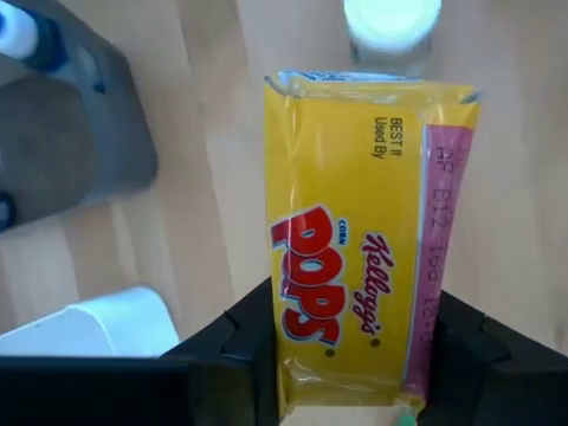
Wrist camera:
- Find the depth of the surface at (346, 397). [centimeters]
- Somewhere near 7.4 centimeters.
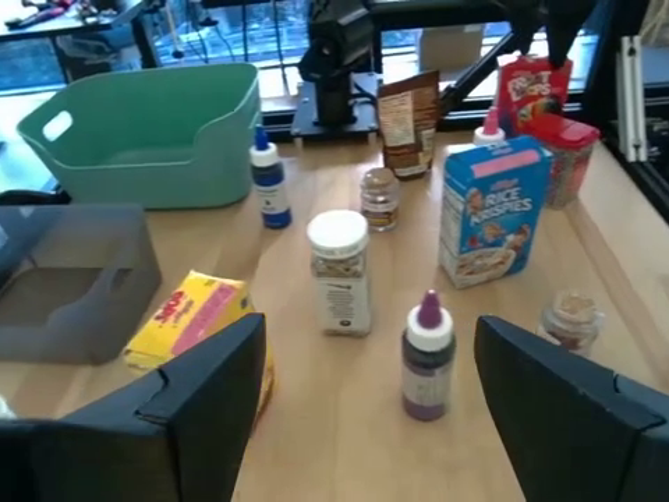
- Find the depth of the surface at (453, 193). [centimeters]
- Somewhere near 37.4 centimeters.
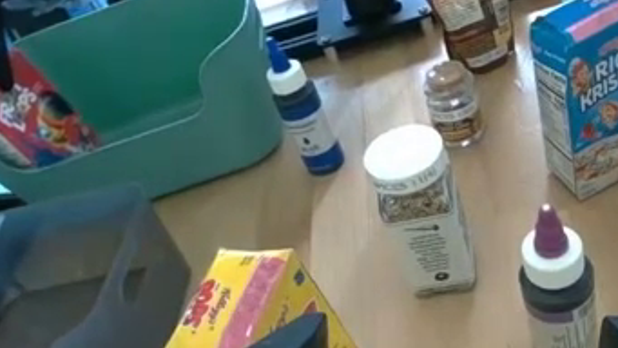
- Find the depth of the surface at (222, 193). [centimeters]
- Somewhere near 55.1 centimeters.
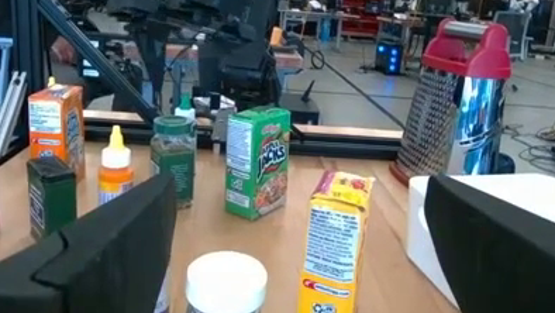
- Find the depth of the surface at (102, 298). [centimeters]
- Somewhere near 7.0 centimeters.
